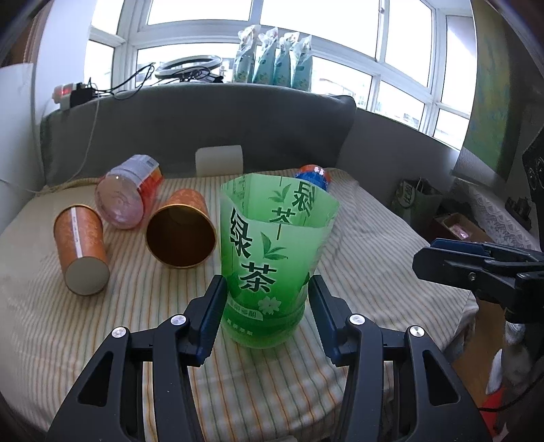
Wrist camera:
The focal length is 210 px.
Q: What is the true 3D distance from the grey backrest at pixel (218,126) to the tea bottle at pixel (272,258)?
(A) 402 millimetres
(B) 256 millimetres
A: (A)
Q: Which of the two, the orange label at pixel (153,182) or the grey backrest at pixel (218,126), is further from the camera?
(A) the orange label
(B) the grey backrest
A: (B)
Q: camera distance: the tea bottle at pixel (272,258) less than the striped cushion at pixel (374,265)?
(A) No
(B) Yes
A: (B)
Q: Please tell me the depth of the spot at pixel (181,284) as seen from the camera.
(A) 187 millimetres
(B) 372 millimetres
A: (A)
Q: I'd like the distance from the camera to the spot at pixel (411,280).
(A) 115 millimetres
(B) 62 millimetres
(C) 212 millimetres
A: (C)
